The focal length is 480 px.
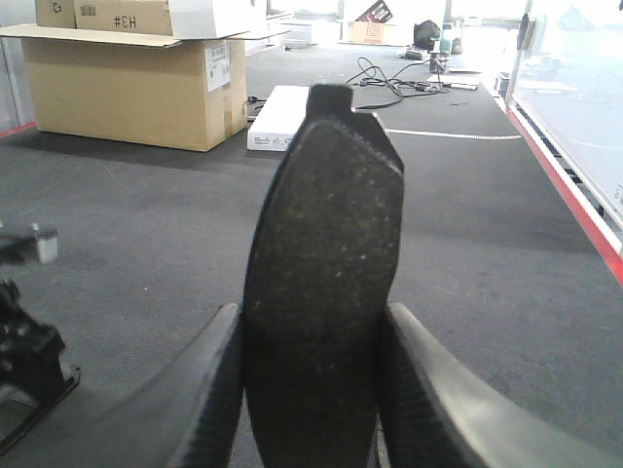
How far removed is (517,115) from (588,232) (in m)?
0.857

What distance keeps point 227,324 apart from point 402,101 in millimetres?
1684

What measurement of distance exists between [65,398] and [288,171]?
1.485ft

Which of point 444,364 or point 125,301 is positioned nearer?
point 444,364

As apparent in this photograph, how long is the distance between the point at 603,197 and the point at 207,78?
0.820 metres

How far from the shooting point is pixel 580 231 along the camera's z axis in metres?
0.807

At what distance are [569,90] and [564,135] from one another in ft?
0.361

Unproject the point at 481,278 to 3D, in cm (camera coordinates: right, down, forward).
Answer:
(23.7, 8.4, 66.9)

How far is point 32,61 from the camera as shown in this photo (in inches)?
44.61

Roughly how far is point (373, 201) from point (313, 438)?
6.2 centimetres

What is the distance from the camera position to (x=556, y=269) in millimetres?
696

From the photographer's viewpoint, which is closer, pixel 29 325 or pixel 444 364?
pixel 444 364

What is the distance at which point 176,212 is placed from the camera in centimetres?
83.1

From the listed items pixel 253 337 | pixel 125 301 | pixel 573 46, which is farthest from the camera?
pixel 573 46

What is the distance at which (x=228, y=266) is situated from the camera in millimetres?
674

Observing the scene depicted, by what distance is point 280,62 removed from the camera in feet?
8.473

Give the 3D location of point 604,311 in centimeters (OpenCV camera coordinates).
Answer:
(36.6, 11.7, 60.5)

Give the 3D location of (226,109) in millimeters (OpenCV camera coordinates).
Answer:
(-206, -265, 1185)

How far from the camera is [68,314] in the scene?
570 mm

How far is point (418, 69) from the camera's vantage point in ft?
8.044

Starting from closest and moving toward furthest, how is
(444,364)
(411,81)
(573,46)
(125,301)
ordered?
(444,364)
(125,301)
(573,46)
(411,81)

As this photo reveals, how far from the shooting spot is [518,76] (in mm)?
1731

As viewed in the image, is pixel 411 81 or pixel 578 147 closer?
pixel 578 147
